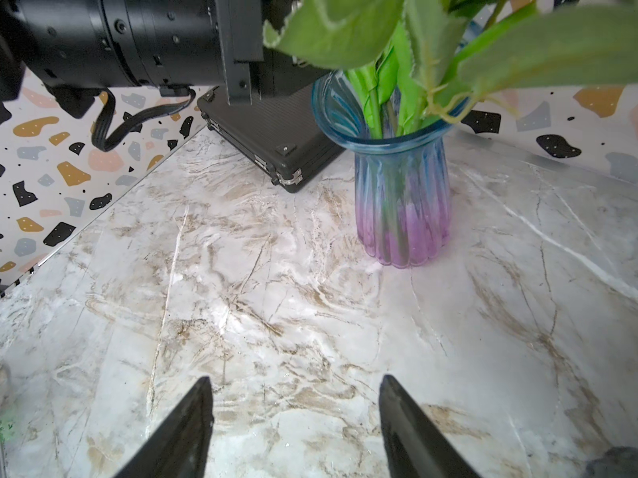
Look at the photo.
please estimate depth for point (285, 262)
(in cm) About 36.9 centimeters
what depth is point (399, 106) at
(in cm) About 19.4 centimeters
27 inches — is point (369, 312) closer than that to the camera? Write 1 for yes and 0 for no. 1
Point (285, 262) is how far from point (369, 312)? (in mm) About 126 millimeters
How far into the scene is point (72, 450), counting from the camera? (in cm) About 29.2 centimeters
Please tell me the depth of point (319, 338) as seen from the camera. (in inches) About 12.3 inches
